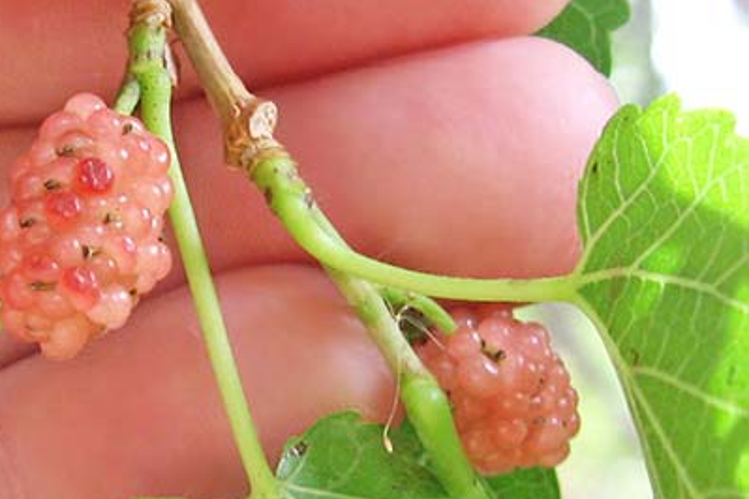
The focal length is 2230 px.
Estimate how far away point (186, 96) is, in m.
0.202
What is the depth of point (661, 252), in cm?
15.1
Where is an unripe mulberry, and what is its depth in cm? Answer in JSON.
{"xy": [81, 227], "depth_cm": 15.5}
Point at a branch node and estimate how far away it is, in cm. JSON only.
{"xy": [250, 132], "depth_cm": 16.5}
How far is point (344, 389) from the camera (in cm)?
18.3
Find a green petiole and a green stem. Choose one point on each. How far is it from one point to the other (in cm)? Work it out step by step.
Green petiole: pixel (374, 271), depth ≈ 15.9 cm
Green stem: pixel (196, 259), depth ≈ 16.3 cm
Offset across the image ≈ 1.3 cm
Depth offset = 16.3 − 15.9 = 0.4 cm
Total distance = √(offset across the image² + depth offset²) = √(1.3² + 0.4²) = 1.4 cm
